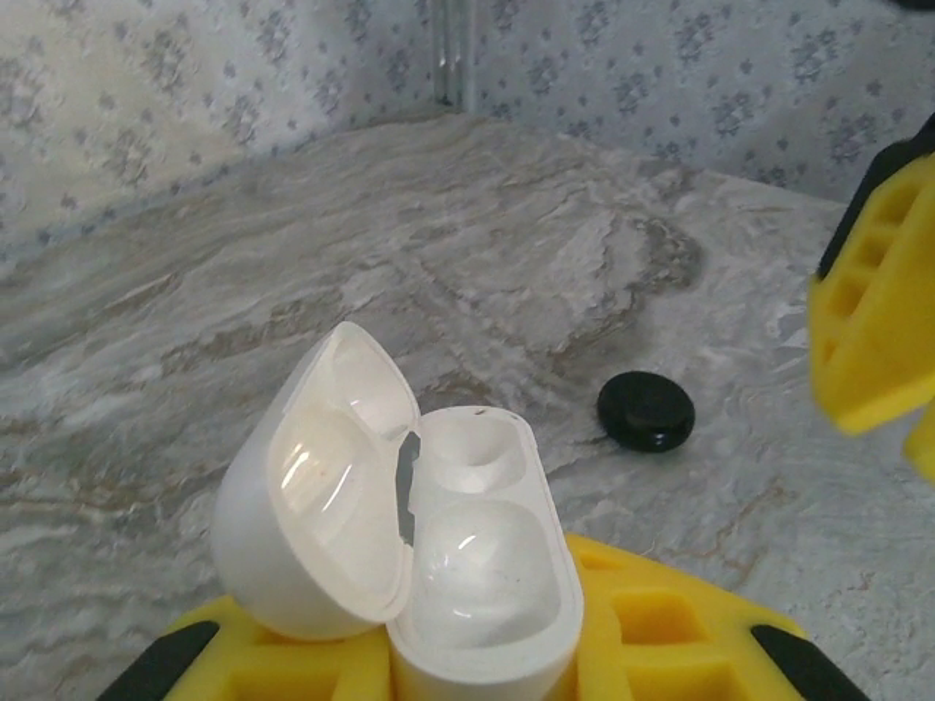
Poking the flat black round disc so it moves toward the image's vertical centre line: right or left side? Right
Relative to the flat black round disc, is the camera's pointing error a rightward one? No
